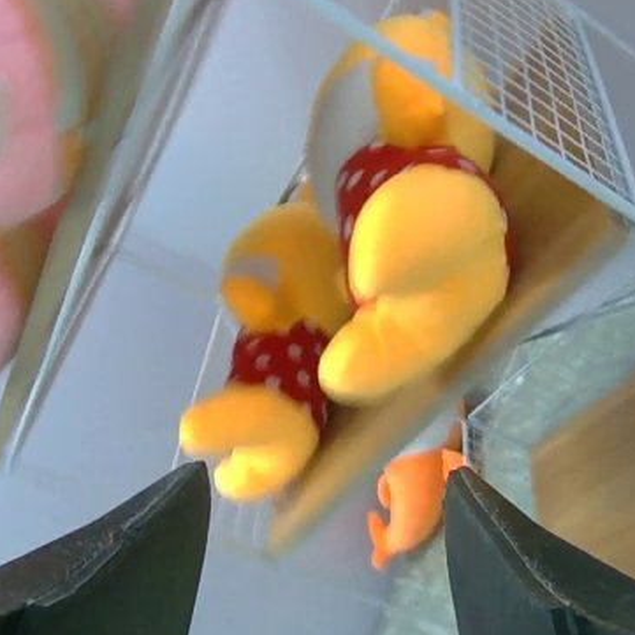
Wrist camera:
Does the yellow toy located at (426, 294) fall inside the left half of the frame?
Answer:
no
If the camera panned left, would the yellow toy's distance from the centre of the view grow?
Answer:
yes
